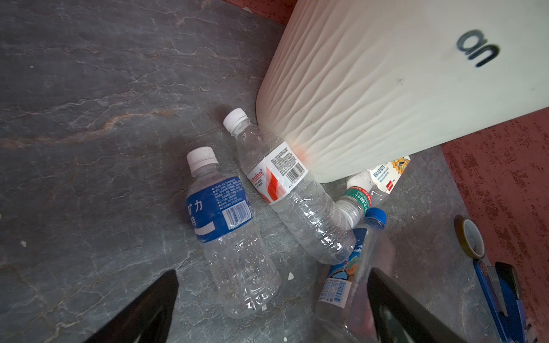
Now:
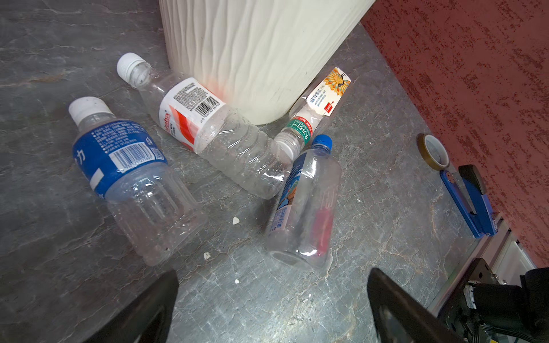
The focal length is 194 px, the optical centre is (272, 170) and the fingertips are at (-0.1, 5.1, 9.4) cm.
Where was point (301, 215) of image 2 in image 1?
[355, 291]
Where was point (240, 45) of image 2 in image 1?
[346, 139]
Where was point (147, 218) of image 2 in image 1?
[240, 274]
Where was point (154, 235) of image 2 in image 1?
[243, 292]
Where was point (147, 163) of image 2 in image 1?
[247, 221]
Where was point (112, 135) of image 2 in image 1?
[226, 193]
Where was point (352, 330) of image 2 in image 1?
out of view
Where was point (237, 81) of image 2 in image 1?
[325, 156]
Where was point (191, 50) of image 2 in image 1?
[294, 123]
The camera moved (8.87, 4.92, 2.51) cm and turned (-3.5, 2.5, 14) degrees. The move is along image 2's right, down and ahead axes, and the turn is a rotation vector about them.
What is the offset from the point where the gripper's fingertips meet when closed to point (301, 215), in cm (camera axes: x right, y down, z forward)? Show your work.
Same point in image 1: (355, 291)
Lens distortion: small
Without the rotation = (355, 291) rotated by (3.5, -2.5, -14) degrees = (367, 252)
Parallax in x = 367 - 301 = 66 px
Pixels from centre = 367 - 272 = 95 px
Depth = (focal length · move right - pixels from centre · move ahead) / parallax = (194 · 8.87 - 95 · 2.51) / 66 = (1720.78 - 238.45) / 66 = 1482.33 / 66 = 22.5 cm
Right of the camera ≈ 3.3 cm
Down from the camera ≈ 4.9 cm
From the fingertips = (right, down, depth) - fingertips = (3.3, 4.9, 22.5) - (-0.1, 5.1, 9.4) = (3.4, -0.2, 13.1) cm
Between the fingers? no
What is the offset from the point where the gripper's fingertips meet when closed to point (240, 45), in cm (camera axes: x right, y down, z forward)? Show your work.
Same point in image 1: (346, 139)
Lens distortion: small
Without the rotation = (346, 139) rotated by (3.5, -2.5, -14) degrees = (326, 111)
Parallax in x = 326 - 240 = 86 px
Pixels from centre = 326 - 272 = 54 px
Depth = (focal length · move right - pixels from centre · move ahead) / parallax = (194 · 8.87 - 54 · 2.51) / 86 = (1720.78 - 135.54) / 86 = 1585.24 / 86 = 18.4 cm
Right of the camera ≈ -3.0 cm
Down from the camera ≈ -11.1 cm
From the fingertips = (right, down, depth) - fingertips = (-3.0, -11.1, 18.4) - (-0.1, 5.1, 9.4) = (-2.9, -16.2, 9.0) cm
Between the fingers? no
